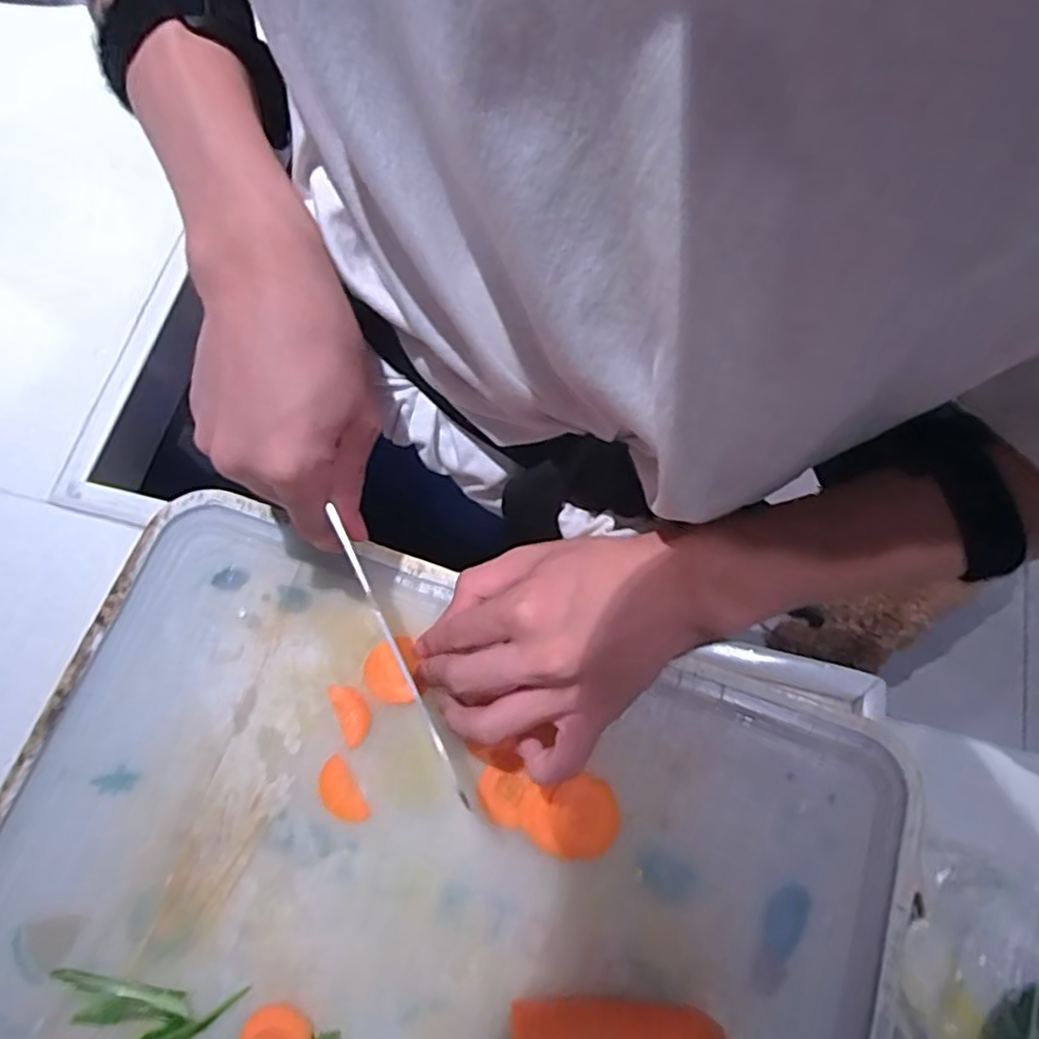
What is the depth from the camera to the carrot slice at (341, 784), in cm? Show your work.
Edges: (329, 757), (362, 821)
Actual size parallel to the image plane: about 3.4 cm
Apparent size = sqrt((362 - 329)^2 + (821 - 757)^2) = 72 px
Focal length: about 690 px
Distance = focal length * actual size / apparent size = 690 * 3.4 / 72 = 32.6 cm
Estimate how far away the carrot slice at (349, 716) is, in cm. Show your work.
Edges: (333, 684), (356, 748)
Actual size parallel to the image plane: about 3.3 cm
Apparent size = sqrt((356 - 333)^2 + (748 - 684)^2) = 68 px
Distance = focal length * actual size / apparent size = 690 * 3.3 / 68 = 33.5 cm
